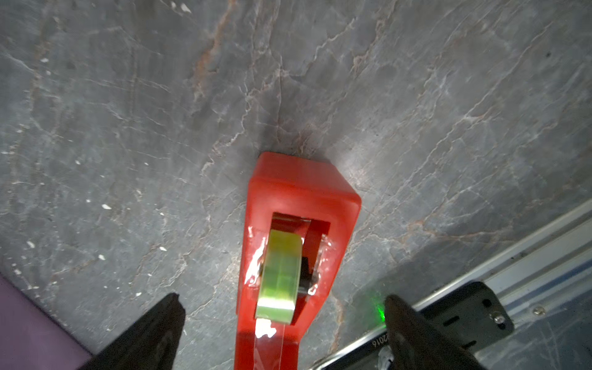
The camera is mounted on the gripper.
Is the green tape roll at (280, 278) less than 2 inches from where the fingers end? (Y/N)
Y
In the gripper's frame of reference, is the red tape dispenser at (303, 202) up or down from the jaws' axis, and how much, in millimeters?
Up: 34 millimeters
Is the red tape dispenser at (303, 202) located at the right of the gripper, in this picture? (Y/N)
Y
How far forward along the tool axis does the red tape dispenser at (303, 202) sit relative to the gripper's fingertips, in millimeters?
Roughly 27 millimeters
